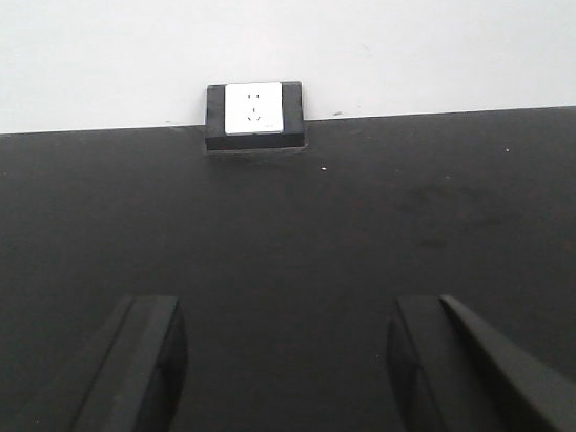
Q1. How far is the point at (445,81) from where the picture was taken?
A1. Seen from the camera, the point at (445,81) lies at a depth of 79.6 cm.

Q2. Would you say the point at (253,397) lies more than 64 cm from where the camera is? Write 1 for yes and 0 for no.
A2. 0

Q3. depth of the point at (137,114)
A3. The distance between the lens and the point at (137,114) is 81.9 cm.

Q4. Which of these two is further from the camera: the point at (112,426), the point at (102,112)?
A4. As for the point at (112,426) and the point at (102,112), the farther away is the point at (102,112).

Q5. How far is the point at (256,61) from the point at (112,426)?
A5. The point at (256,61) and the point at (112,426) are 74.5 cm apart.

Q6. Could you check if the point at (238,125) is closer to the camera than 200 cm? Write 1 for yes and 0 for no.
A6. 1

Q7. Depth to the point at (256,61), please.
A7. Measured from the camera, the point at (256,61) is 77.2 cm away.

